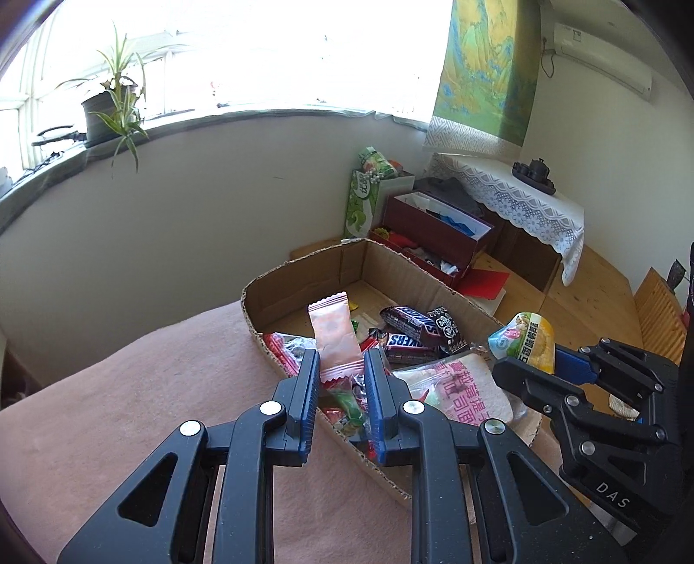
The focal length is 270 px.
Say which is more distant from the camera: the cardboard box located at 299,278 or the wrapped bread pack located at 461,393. The cardboard box is the farther one.
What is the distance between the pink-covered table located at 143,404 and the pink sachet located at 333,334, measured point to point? That's roughly 20.9 cm.
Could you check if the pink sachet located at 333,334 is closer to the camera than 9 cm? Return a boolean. False
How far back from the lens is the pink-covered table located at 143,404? Approximately 18.3 cm.
